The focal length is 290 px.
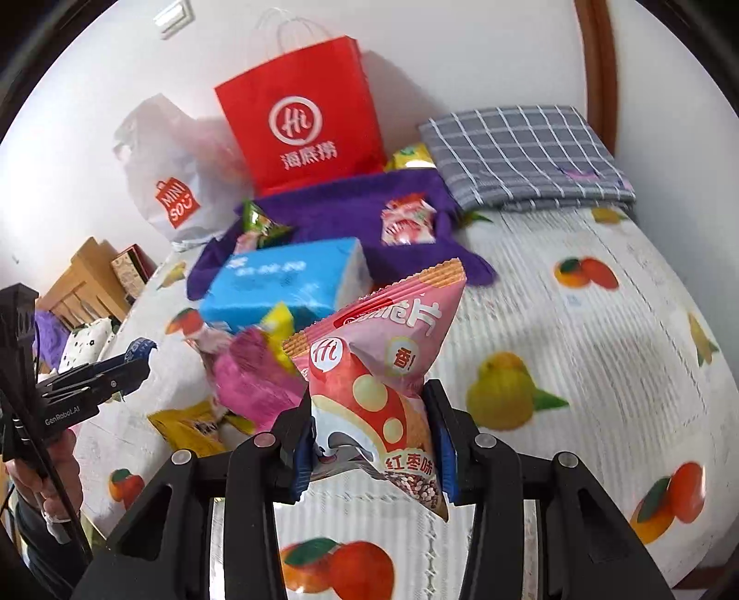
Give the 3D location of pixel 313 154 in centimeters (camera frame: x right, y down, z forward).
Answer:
(-9.9, -25.7, 39.8)

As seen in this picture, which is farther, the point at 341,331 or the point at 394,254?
the point at 394,254

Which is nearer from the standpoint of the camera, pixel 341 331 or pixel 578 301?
pixel 341 331

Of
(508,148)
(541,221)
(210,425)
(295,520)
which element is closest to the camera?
(295,520)

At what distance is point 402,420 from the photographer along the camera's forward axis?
0.079 metres

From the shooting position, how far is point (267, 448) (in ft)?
0.236

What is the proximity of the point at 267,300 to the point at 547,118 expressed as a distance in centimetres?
54.5

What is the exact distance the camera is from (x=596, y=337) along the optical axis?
0.624 feet

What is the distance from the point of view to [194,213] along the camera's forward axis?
0.427 m

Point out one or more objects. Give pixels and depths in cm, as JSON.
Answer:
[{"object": "folded grey checked cloth", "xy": [522, 157], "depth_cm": 35.5}, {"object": "yellow packet", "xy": [190, 427], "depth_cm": 17.0}, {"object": "red-white packet", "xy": [409, 222], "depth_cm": 31.1}, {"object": "pink crisp packet", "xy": [384, 365], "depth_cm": 8.8}]

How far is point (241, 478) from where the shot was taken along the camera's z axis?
0.058 metres

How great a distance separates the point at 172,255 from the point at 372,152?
47.5 cm

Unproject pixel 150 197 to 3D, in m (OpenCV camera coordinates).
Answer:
(-0.443, -0.231, 0.397)

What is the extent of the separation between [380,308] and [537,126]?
509 mm

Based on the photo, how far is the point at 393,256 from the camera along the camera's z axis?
0.271 m

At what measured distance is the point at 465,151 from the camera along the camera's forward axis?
370 millimetres

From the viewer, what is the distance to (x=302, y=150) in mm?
393

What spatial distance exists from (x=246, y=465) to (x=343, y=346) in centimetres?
4.6
